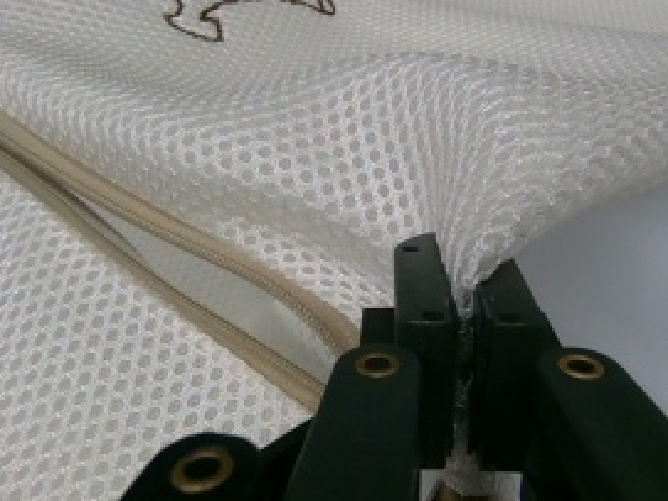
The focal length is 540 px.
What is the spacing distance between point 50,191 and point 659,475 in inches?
7.00

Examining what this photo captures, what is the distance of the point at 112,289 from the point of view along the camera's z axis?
14.2 cm

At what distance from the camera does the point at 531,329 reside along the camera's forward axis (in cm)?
7.3

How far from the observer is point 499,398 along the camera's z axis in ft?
0.248

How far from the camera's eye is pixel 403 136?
0.414ft

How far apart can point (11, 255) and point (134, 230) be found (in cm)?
3.5

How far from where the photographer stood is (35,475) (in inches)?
4.43

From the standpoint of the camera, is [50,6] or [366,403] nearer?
[366,403]

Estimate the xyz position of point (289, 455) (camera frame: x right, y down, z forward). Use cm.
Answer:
(-0.5, 2.5, 6.6)

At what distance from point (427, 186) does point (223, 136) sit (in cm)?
5.6

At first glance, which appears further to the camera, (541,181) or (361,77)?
(361,77)

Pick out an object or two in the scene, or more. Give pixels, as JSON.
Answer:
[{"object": "cord", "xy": [65, 176]}]

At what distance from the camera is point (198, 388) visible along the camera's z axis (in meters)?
0.116

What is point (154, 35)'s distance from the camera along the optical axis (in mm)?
204

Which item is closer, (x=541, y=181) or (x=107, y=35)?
(x=541, y=181)

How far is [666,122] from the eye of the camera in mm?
107

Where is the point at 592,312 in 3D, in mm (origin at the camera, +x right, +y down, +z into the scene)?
(92, 22, 180)

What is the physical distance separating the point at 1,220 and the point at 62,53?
0.064m
